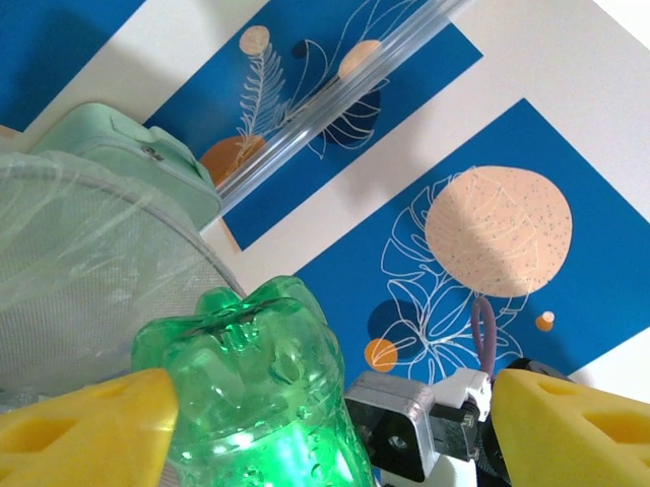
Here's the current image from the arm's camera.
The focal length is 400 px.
Out of the point at (229, 359) and the point at (340, 158), the one further from the camera is the point at (340, 158).
From where the picture was taken, the point at (632, 364) is about 60 centimetres away.
Between the point at (229, 359) and the point at (340, 158), the distance is 74 centimetres.
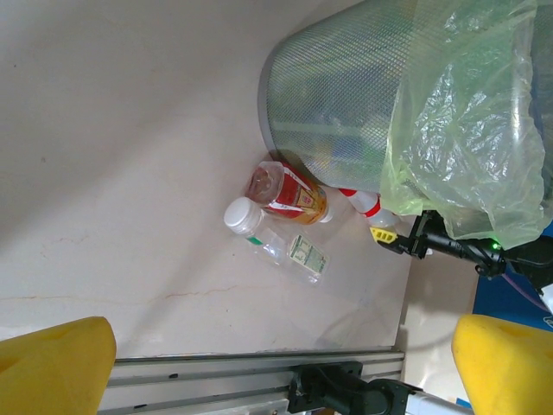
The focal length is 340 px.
Out of the point at (522, 330) and the point at (245, 118), the one further from the camera is the point at (245, 118).
From where the picture was taken, the point at (190, 326) is about 38 centimetres away.
Between the point at (40, 320) and the point at (190, 326), the distance is 15 centimetres.
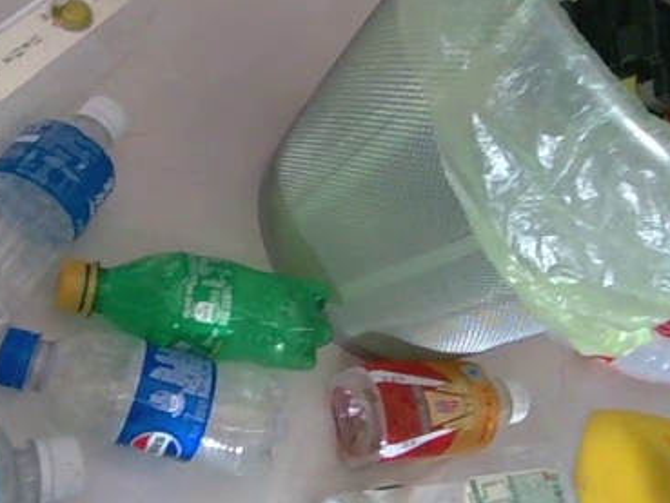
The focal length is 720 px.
Out of the point at (53, 187) and the point at (478, 187), the one further from the camera is the point at (53, 187).
From where the picture was taken, the point at (229, 37) is about 56 centimetres away.
Between the point at (298, 175) and the point at (287, 49), the distance is 18 centimetres.
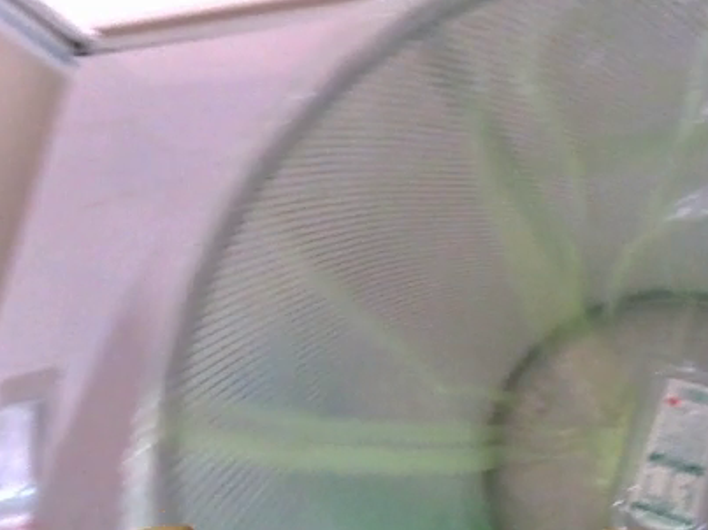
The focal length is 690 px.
Out of the point at (223, 481) and the point at (46, 234), the one further from the camera is the point at (46, 234).
From where the picture was taken, the point at (682, 176) is about 26 centimetres away.
Between the point at (176, 516) and the point at (46, 234), the distance is 60 centimetres.
